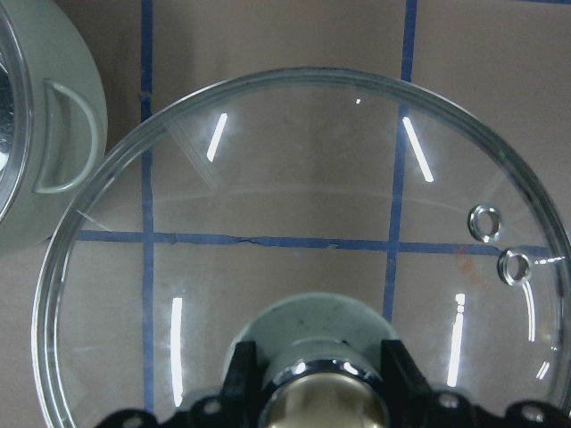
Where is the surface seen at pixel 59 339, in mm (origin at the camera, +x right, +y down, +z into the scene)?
(-104, 57, 188)

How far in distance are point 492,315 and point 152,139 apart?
0.336 m

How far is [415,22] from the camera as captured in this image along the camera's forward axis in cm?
37.5

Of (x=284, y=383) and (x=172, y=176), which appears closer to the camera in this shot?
(x=284, y=383)

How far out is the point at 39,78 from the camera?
254 millimetres

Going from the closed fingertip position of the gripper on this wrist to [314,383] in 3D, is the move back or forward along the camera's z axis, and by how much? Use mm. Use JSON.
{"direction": "back", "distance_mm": 37}

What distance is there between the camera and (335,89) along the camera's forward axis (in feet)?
0.641

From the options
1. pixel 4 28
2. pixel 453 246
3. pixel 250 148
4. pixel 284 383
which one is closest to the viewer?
pixel 284 383

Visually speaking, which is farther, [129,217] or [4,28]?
[129,217]

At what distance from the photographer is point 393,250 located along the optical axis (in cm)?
40.9

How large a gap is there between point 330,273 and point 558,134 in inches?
10.04

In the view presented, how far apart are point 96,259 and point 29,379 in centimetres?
15.4

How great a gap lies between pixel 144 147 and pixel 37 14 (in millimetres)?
167

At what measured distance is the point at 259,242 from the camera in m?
0.406

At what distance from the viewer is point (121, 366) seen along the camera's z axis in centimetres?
38.6

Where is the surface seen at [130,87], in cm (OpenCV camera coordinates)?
(-14.2, -11.5, 37.6)

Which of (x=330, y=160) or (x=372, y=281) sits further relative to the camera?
(x=372, y=281)

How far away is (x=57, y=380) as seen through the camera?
188mm

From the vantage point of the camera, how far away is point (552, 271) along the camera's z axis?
0.197 metres

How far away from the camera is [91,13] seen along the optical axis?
14.37 inches

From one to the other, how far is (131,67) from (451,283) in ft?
1.176

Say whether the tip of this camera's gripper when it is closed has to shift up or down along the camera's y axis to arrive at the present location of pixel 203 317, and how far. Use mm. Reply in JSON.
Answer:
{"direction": "down", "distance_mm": 40}

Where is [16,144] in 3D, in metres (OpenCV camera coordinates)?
(-0.167, -0.043, 0.255)

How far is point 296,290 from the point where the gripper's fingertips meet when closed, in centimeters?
24.8

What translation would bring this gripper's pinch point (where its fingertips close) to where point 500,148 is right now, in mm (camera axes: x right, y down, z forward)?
(89, -89, 36)

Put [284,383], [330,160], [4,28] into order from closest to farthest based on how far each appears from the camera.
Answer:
[284,383]
[4,28]
[330,160]

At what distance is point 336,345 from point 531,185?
5.01 inches
